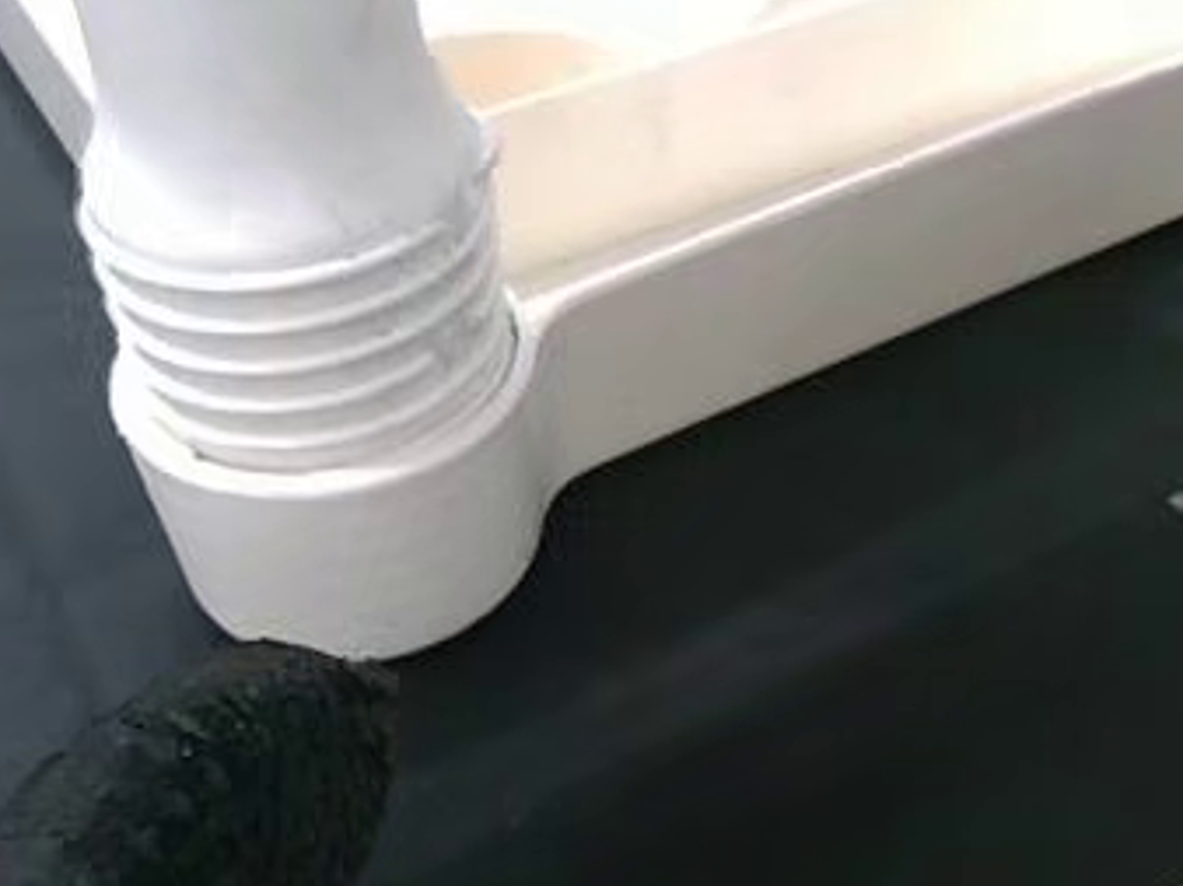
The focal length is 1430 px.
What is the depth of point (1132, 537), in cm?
20.4
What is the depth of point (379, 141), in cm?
13.9
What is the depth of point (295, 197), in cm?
13.7
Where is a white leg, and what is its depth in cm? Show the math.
Location: (285, 173)
Edge pixels: (81, 206), (481, 136)
Size in the image = √((481 - 81)² + (206 - 136)²) = 406 px
True size ≈ 4.1 cm
Distance = focal length · true size / size in the image = 1430 · 4.1 / 406 = 14.4 cm
